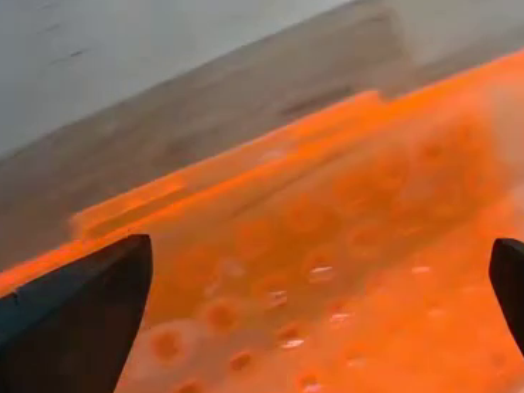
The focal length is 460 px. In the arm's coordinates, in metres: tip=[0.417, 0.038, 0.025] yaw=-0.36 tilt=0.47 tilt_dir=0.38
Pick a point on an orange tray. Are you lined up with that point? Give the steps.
Orange tray: pixel (323, 327)
Where the gripper would land: (284, 238)
Offset right in the image: about 0.013 m
Offset up in the image: about -0.029 m
Image right, in the arm's axes = (cos(yaw), sin(yaw)) = (cos(-0.36), sin(-0.36)) = (0.936, -0.352)
Image up, in the arm's axes = (-sin(yaw), cos(yaw)) = (0.352, 0.936)
Move = offset right * image right + offset up * image up = 0.013 * (0.936, -0.352) + (-0.029) * (0.352, 0.936) = (0.002, -0.032) m
New position = tip + move = (0.417, 0.038) + (0.002, -0.032) = (0.419, 0.006) m
Length of the move = sqrt(0.002^2 + (-0.032)^2) = 0.032 m
Lined up (within 0.02 m)? 0.032 >= 0.02, so no
